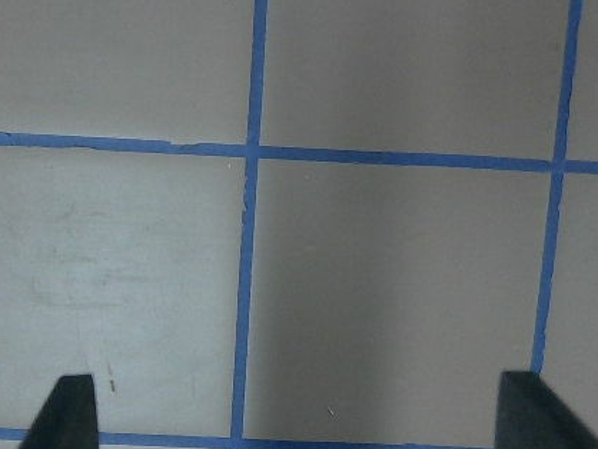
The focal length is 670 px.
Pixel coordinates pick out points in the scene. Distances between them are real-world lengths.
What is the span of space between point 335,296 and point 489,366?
138 millimetres

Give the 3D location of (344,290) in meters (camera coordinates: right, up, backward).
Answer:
(0.035, -0.053, -0.533)

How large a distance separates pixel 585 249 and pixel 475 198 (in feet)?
0.322

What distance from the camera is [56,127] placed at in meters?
0.498

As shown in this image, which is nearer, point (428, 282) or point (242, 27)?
point (242, 27)

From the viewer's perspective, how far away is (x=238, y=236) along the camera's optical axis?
1.707 ft

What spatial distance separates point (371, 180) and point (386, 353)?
0.140 meters

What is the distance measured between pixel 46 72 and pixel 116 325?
202 mm

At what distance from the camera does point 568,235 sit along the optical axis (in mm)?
543

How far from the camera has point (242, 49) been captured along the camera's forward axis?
0.503m

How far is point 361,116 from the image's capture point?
51.7 centimetres

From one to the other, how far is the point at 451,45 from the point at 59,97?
29.9 cm

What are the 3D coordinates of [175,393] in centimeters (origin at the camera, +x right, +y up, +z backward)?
(-9.9, -13.6, -53.2)

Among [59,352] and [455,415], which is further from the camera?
[455,415]

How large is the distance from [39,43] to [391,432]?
412 millimetres

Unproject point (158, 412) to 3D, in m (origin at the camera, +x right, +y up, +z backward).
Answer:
(-0.114, -0.152, -0.533)

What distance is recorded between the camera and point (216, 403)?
1.759 ft

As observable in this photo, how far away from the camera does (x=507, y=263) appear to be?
542 mm

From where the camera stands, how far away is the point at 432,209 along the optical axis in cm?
53.1

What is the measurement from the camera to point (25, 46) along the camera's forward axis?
1.602ft
